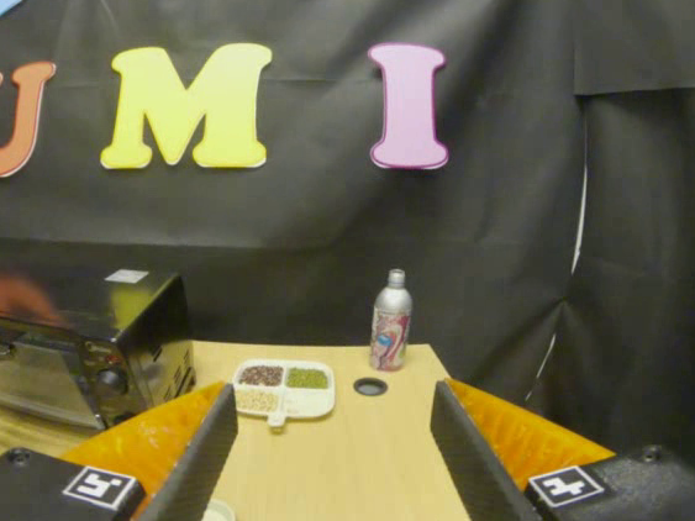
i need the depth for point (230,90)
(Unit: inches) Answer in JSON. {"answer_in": 26.8}
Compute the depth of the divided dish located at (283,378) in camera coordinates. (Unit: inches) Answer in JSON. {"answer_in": 23.5}
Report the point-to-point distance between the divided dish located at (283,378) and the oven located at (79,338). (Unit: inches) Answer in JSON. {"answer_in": 13.4}
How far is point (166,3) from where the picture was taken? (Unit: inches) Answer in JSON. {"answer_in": 24.3}
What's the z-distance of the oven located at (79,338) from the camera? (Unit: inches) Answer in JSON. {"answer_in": 12.9}
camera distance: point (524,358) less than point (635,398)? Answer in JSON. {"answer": false}
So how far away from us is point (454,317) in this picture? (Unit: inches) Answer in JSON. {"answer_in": 33.3}
